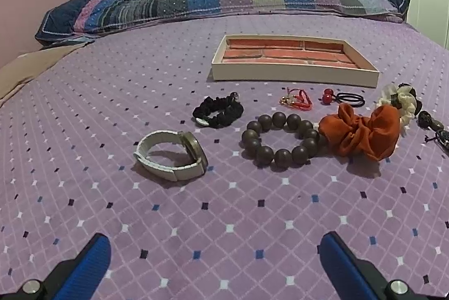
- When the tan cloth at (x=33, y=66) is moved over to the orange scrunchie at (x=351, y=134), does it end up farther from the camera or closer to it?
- closer
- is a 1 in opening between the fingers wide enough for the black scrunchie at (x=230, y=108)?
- no
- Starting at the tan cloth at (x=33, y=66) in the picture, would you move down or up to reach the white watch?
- down
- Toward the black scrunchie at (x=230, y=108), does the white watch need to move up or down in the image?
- up
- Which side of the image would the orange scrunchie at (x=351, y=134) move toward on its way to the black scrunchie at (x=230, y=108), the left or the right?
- left
